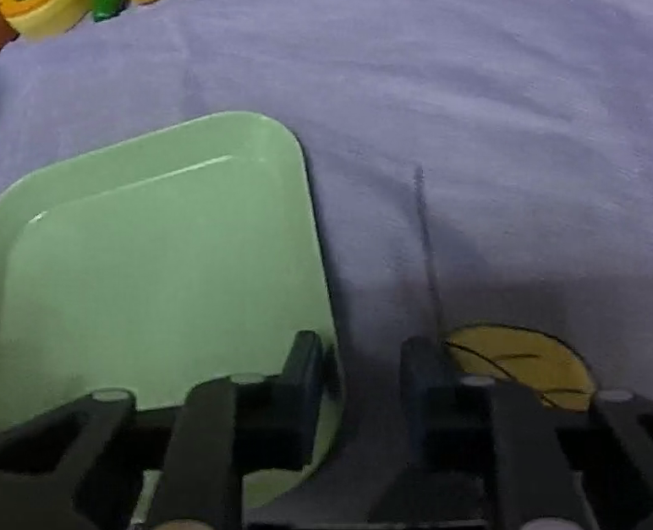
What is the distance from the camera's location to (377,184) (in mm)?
211

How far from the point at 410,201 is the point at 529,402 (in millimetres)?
123

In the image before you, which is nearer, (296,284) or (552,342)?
(552,342)

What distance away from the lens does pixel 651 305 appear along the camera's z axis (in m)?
0.164

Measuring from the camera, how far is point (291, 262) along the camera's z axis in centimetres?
20.2

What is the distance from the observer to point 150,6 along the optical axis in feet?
0.989

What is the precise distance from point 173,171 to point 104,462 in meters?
0.168

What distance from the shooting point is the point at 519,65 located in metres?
0.219

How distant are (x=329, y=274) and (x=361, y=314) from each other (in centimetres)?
1.8

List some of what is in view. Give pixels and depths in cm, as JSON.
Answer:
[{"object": "green plate", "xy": [147, 252], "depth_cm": 21.8}, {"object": "purple cloth", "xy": [595, 117], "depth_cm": 20.0}]

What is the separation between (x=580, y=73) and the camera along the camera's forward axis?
21.0 centimetres

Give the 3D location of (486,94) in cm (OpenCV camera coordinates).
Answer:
(5.8, -6.1, 21.7)

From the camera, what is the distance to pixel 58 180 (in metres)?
0.222

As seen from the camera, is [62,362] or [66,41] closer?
[62,362]

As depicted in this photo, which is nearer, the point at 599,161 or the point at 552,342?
the point at 552,342

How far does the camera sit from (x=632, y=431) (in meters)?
0.075

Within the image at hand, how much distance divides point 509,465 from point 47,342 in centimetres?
17.0

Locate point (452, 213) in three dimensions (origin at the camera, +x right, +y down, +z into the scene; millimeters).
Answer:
(40, -16, 197)
